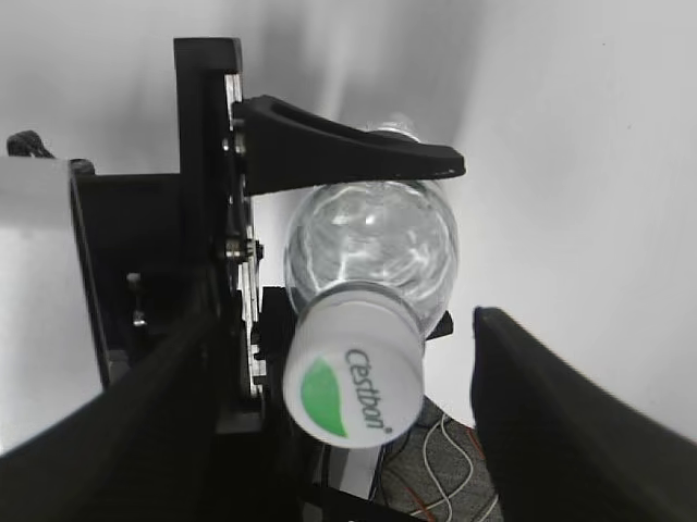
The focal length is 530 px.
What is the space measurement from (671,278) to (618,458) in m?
0.26

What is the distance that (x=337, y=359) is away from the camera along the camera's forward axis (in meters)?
0.11

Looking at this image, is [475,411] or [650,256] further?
[650,256]

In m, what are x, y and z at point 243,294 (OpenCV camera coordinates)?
(-0.037, 0.018, 0.185)

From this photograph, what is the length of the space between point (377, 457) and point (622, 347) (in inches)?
21.26

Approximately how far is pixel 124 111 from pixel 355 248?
18.4 cm

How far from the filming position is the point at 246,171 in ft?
0.51

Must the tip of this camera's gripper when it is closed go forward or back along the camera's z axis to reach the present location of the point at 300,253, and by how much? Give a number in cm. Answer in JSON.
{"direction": "forward", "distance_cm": 4.1}

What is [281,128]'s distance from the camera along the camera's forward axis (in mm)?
153

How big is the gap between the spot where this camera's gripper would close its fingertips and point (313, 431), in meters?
0.02

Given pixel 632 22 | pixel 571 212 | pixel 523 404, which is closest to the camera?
pixel 523 404

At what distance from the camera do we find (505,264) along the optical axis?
0.29 meters

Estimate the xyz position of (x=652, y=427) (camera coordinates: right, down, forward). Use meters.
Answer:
(0.041, 0.026, 0.074)

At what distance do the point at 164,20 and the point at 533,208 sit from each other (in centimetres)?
20.6

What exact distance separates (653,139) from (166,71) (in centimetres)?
24.1

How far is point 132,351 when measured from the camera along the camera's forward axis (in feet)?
0.51

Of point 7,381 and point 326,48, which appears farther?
point 326,48

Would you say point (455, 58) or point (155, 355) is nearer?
point (155, 355)

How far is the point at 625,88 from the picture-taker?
0.829 ft

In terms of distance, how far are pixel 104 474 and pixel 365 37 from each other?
0.758ft

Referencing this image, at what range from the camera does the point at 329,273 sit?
155 mm

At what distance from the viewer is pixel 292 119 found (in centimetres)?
16.0

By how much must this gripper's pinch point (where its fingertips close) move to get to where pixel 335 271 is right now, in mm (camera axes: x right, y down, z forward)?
(-3, -17, 34)

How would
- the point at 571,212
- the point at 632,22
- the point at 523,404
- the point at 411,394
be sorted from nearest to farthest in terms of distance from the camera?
the point at 523,404
the point at 411,394
the point at 632,22
the point at 571,212

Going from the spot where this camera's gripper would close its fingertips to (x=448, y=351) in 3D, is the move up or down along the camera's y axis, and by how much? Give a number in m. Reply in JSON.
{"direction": "down", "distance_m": 0.040}

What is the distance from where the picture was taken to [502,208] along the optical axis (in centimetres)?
28.0

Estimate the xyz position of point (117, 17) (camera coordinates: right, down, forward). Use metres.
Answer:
(-0.114, -0.109, 0.262)
